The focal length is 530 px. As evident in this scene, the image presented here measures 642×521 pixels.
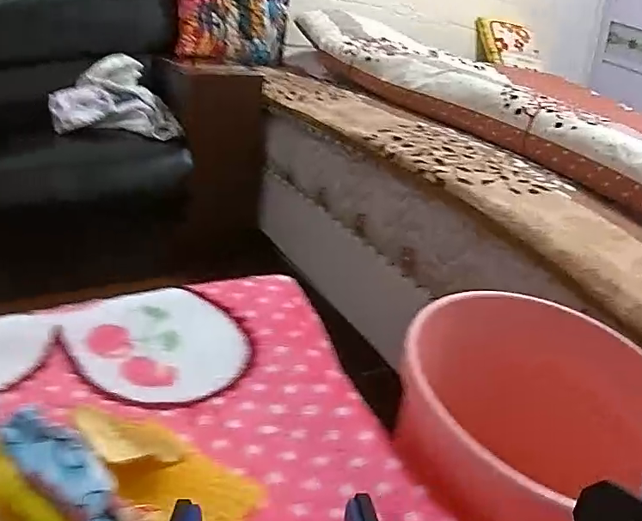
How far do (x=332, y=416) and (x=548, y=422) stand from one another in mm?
231

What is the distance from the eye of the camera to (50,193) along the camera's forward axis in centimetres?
107.6

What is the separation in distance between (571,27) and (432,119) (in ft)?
6.70

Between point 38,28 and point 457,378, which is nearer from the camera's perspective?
point 457,378

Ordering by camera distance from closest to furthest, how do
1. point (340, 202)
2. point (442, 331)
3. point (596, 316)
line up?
point (442, 331)
point (596, 316)
point (340, 202)

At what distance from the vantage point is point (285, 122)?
48.67 inches

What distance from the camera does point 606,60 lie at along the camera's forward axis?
8.810 ft

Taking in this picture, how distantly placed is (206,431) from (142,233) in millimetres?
1052

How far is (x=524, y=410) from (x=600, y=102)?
1640 mm

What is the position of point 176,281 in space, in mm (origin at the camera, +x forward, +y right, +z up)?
(1324, -368, -49)

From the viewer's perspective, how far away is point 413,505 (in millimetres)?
234

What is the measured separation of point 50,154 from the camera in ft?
3.64

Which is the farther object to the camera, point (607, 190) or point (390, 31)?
point (390, 31)

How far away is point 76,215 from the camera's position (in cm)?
113.6

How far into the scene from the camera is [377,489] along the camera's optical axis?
24.3 cm

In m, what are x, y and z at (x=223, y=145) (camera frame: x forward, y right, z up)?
(1.255, -0.230, 0.286)

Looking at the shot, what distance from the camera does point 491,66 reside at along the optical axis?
6.422 ft

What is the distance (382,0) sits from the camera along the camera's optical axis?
1.90 meters

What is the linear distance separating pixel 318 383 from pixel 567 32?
294.8 cm

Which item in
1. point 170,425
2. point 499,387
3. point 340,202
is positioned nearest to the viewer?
point 170,425

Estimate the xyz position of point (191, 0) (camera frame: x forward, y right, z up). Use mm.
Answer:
(1464, -369, 824)

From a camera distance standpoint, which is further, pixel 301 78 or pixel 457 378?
pixel 301 78

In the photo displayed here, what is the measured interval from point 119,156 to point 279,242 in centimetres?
45.3
